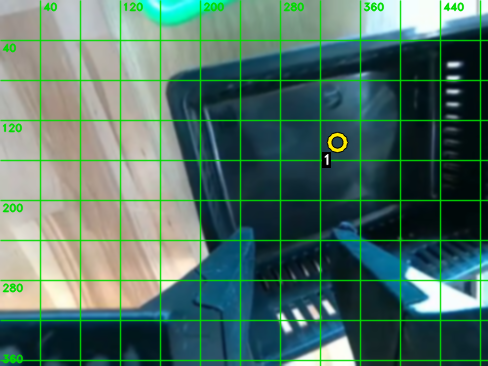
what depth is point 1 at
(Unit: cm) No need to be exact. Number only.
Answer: 25
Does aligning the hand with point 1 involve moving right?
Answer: Yes.
